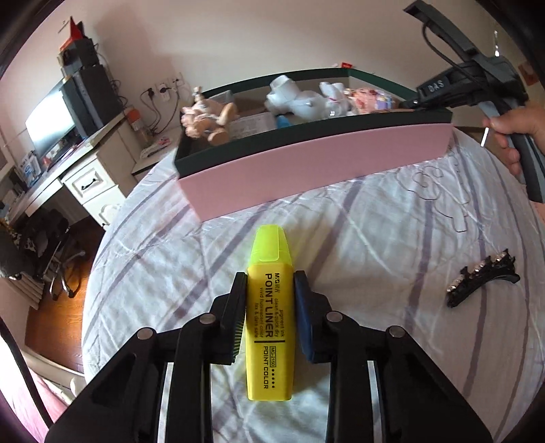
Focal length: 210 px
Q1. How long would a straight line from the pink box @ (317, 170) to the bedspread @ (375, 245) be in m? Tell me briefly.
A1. Straight line: 0.069 meters.

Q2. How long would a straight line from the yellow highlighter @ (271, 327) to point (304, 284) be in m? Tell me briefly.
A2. Straight line: 0.026 meters.

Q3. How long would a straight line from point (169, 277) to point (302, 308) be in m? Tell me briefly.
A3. Straight line: 0.097 meters.

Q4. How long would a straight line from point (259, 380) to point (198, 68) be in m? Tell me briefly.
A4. Straight line: 1.308 meters.

